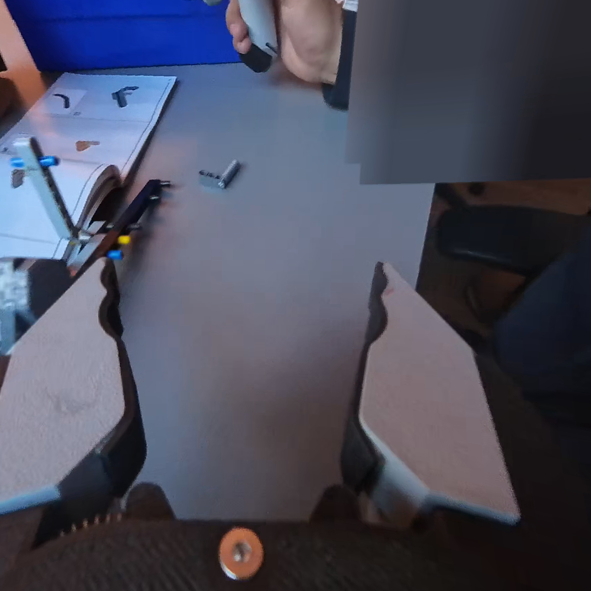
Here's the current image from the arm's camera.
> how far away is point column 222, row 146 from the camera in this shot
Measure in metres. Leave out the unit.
0.323
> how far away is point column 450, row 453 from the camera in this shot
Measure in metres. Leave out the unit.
0.071
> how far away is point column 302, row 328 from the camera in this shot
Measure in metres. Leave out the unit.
0.218
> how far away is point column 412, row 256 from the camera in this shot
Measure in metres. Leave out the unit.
0.265
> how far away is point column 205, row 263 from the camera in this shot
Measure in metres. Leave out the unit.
0.238
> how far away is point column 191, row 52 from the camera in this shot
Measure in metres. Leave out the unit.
0.412
